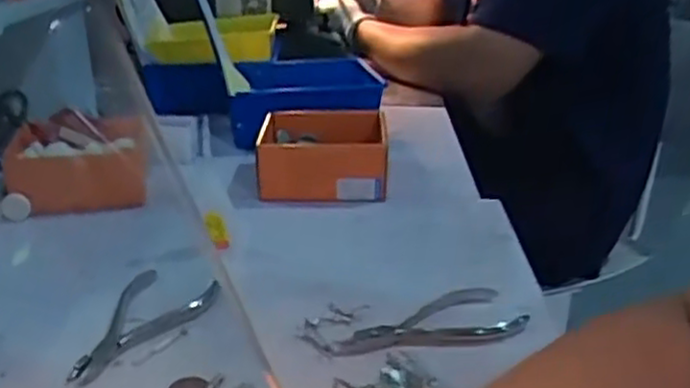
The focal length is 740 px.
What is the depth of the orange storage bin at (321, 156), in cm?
72.3
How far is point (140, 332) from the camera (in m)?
0.467
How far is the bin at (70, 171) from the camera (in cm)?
69.0
